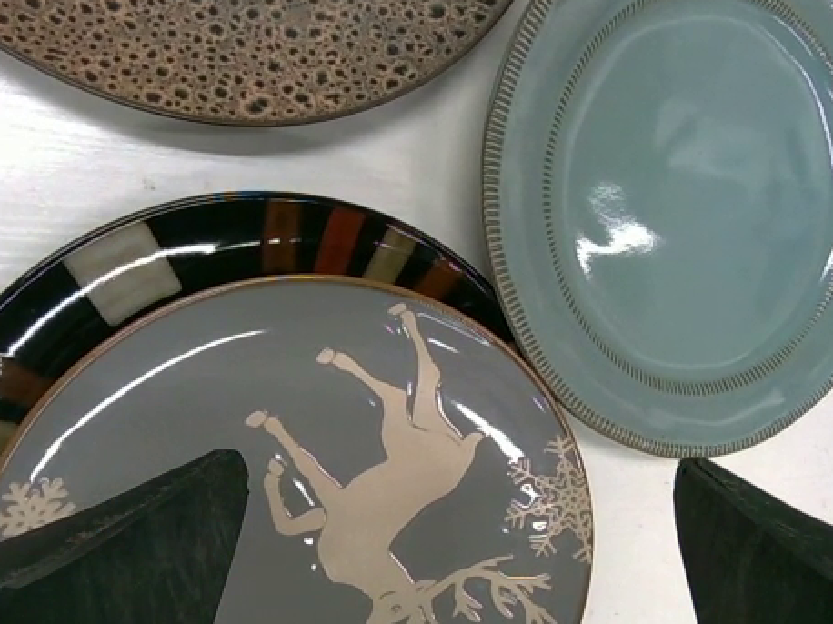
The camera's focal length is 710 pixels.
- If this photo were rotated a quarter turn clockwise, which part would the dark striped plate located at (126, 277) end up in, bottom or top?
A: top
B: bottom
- A
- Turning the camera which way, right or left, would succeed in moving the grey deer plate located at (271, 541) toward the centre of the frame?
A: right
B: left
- B
